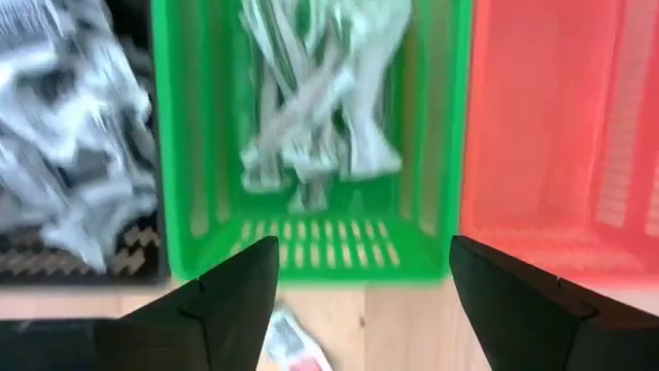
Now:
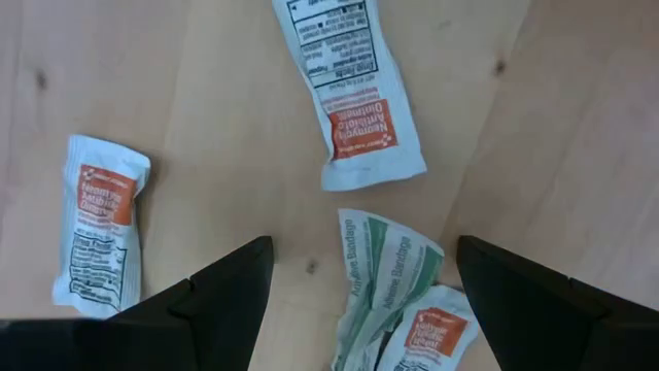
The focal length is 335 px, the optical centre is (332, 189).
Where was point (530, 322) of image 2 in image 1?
on the gripper
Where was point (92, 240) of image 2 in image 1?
out of view
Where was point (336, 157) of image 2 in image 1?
out of view
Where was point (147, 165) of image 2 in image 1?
out of view
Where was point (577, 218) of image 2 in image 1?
out of view
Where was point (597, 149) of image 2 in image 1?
[422, 346]
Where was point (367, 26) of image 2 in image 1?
[292, 334]
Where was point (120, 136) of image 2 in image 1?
out of view
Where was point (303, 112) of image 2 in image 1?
out of view
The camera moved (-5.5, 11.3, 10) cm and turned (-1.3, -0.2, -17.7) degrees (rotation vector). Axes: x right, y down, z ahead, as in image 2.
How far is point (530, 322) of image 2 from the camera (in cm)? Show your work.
In image 1: it moves with the camera, so can't triangulate
Depth ≈ 7.2 cm
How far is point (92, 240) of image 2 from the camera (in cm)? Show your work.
In image 1: out of view, so can't triangulate
Depth ≈ 10.5 cm
